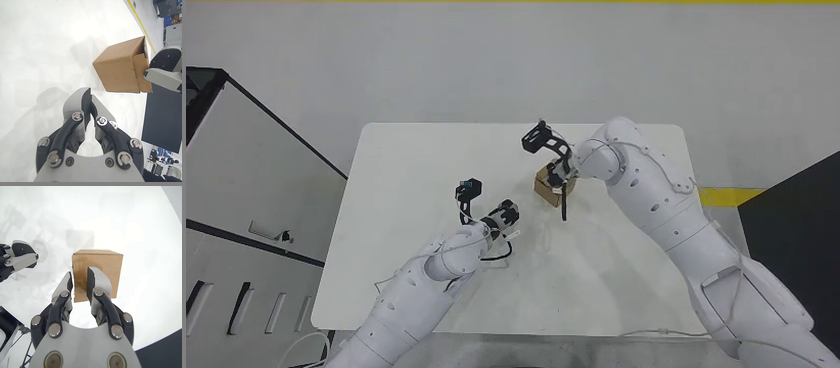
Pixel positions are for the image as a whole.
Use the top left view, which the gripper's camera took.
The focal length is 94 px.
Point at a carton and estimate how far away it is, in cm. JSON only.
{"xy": [118, 70], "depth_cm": 16.8}
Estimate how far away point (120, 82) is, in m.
0.18
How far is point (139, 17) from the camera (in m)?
2.06
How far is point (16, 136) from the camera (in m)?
0.11
